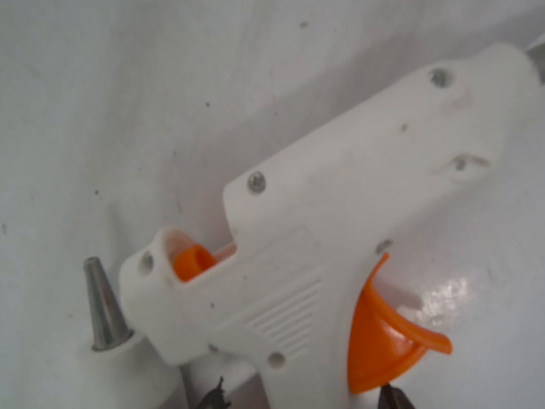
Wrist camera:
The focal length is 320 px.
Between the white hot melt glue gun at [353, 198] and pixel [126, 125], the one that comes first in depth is the white hot melt glue gun at [353, 198].
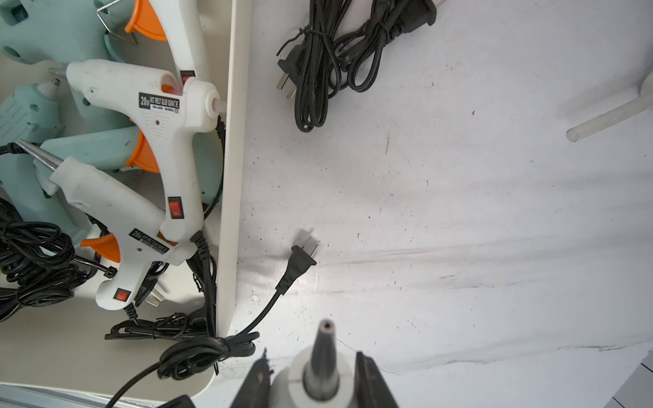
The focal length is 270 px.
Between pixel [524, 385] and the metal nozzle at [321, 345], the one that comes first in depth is the metal nozzle at [321, 345].
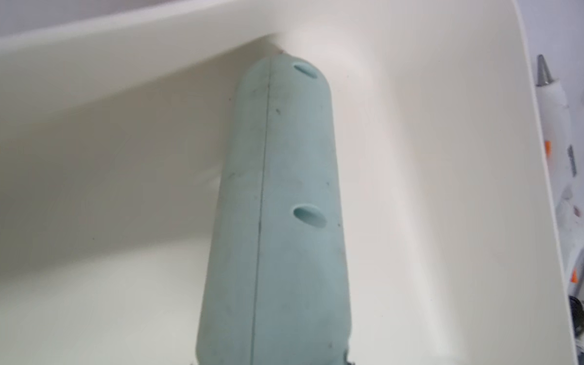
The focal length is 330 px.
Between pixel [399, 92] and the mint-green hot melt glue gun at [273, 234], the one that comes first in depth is the mint-green hot melt glue gun at [273, 234].
